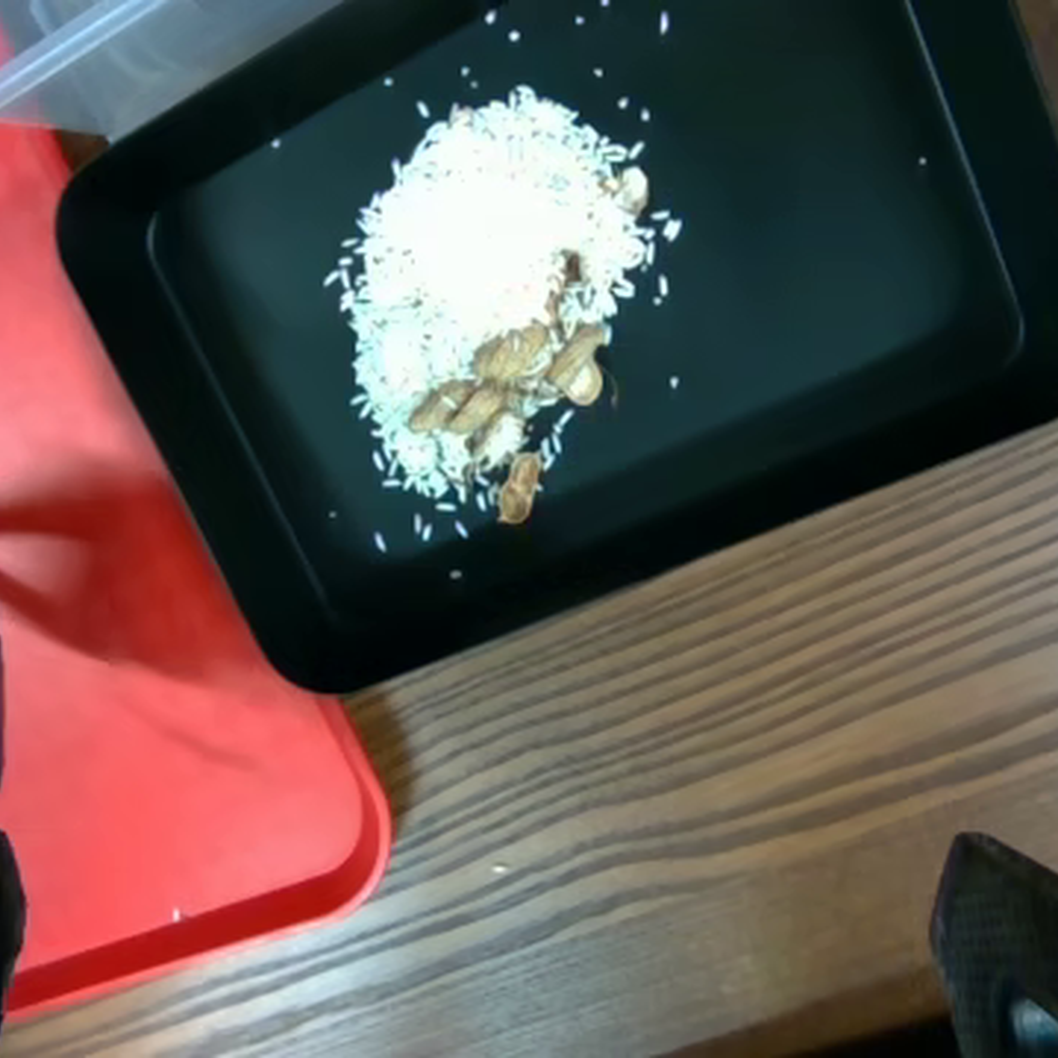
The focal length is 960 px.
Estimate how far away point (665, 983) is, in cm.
36.4
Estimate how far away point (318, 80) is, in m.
0.293
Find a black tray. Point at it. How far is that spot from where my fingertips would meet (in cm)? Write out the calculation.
Where the fingertips would meet: at (474, 878), depth ≈ 9.5 cm
Black tray: at (886, 321), depth ≈ 29.1 cm
Ahead = object depth - fingertip depth = 29.1 - 9.5 = 19.6 cm
Right of the fingertips ≈ 12.6 cm
Down from the fingertips ≈ -9.8 cm
Straight-line distance = √(ahead² + right² + down²) = √(19.6² + 12.6² + (-9.8)²) = 25.3 cm
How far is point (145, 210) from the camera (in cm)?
32.0
